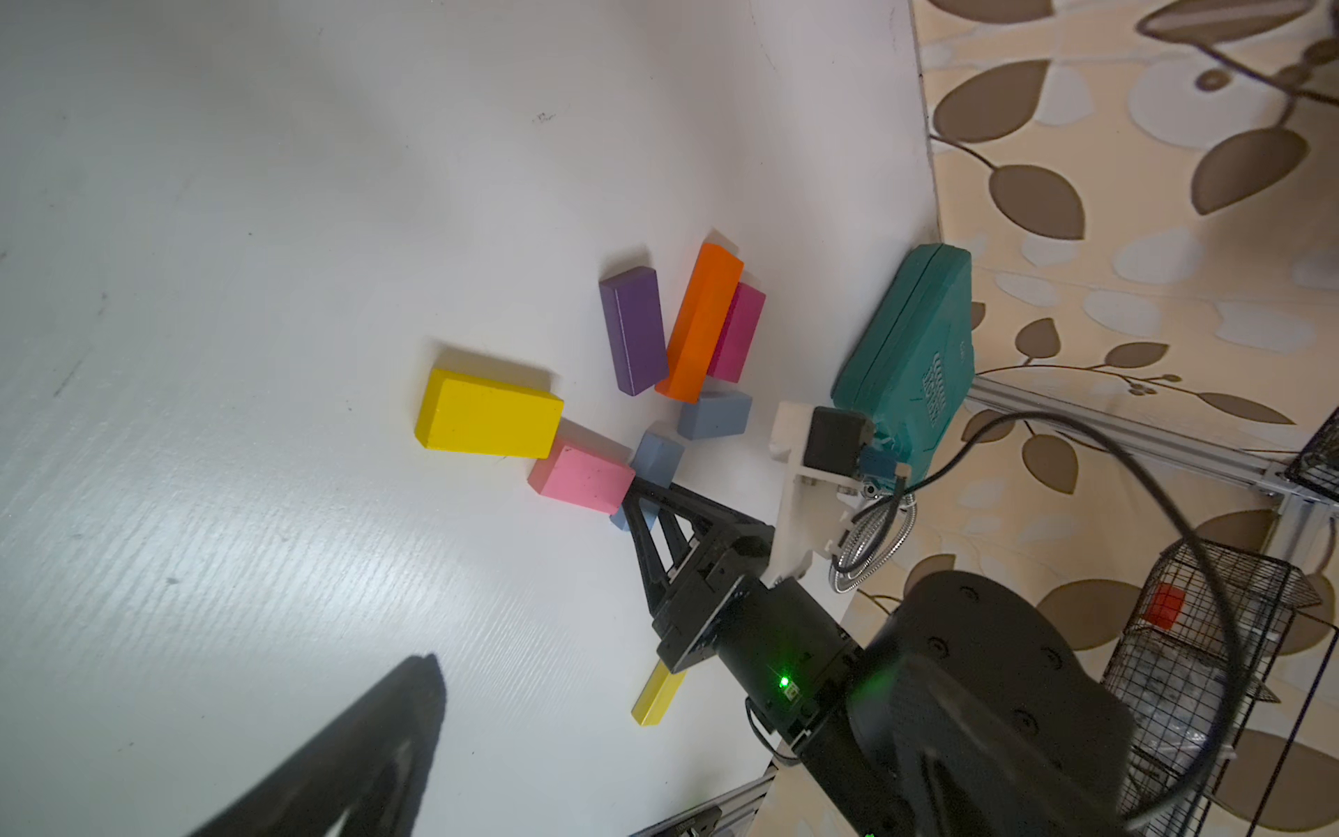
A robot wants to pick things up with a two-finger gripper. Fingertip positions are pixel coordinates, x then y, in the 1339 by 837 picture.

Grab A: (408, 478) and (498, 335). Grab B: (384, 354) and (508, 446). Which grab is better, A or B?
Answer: A

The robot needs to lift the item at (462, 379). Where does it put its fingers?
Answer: [[475, 468], [506, 356]]

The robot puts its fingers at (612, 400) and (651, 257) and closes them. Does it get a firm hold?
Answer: No

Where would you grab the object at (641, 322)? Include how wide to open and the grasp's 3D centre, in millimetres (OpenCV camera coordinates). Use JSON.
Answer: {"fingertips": [[594, 347], [665, 315]], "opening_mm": 51, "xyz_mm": [-20, -45, 260]}

